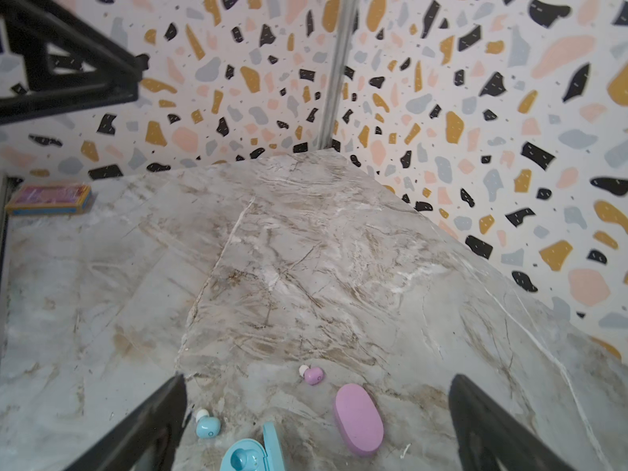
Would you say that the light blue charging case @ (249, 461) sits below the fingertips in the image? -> Yes.
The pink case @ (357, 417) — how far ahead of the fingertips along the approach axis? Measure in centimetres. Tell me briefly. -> 10.2 centimeters ahead.
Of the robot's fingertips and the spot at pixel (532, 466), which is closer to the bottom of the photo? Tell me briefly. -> The spot at pixel (532, 466) is nearer the bottom of the photo than the robot's fingertips.
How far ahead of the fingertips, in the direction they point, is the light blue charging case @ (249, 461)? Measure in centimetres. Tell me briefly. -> Roughly 6.8 centimeters ahead of the tips.
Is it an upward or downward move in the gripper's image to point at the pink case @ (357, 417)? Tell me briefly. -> Down, as the camera sees it.
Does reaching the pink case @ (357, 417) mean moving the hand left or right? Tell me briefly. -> Right, no doubt.
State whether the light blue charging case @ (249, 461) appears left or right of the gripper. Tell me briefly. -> That's left.
